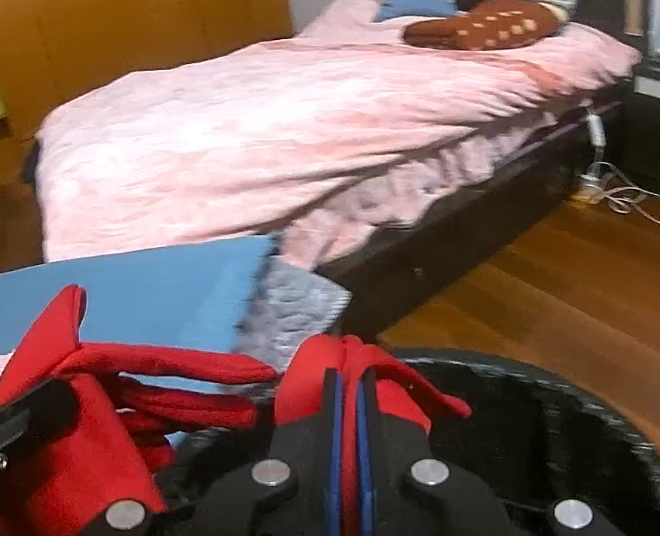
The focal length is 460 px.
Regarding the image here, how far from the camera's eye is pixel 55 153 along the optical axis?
99.4 cm

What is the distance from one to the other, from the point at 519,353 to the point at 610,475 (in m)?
0.75

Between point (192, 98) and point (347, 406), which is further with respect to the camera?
point (192, 98)

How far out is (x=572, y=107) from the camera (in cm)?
122.2

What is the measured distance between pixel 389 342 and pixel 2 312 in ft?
2.65

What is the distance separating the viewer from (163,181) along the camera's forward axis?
772mm

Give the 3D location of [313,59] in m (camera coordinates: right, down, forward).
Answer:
(-0.063, -0.722, 1.492)

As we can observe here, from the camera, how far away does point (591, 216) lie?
1324mm

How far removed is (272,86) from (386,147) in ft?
1.69

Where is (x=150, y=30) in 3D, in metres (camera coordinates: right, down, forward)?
(-1.270, -1.659, 2.758)

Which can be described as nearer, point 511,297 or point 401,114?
point 401,114

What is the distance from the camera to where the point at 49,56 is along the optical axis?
2.42m

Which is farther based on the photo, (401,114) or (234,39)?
(234,39)

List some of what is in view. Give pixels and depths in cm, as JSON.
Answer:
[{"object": "bin", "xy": [592, 455], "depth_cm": 26.2}]

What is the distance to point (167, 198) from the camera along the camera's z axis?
2.497 ft

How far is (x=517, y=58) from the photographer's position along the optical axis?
119.0 cm

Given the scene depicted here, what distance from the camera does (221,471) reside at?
0.928 ft

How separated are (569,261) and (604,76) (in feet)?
2.30
